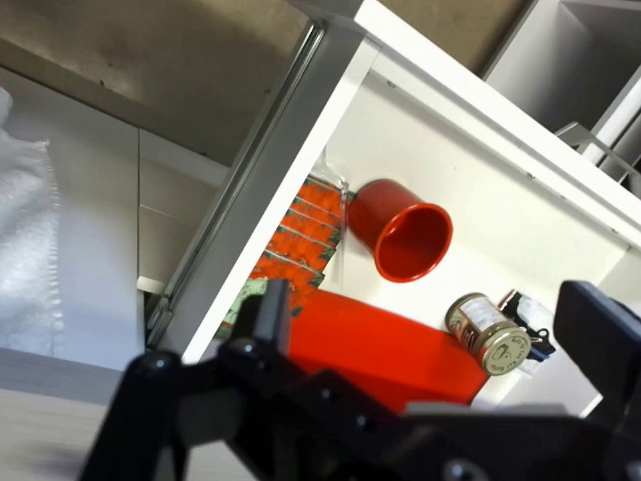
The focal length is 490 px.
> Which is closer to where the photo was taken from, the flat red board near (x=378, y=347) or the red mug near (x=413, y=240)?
red mug
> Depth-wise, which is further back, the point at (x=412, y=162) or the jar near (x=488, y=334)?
jar near (x=488, y=334)
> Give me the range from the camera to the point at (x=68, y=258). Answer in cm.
57.5
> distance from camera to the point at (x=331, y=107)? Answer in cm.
39.1
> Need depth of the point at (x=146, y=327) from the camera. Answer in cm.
54.8
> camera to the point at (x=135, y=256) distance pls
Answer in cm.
64.5
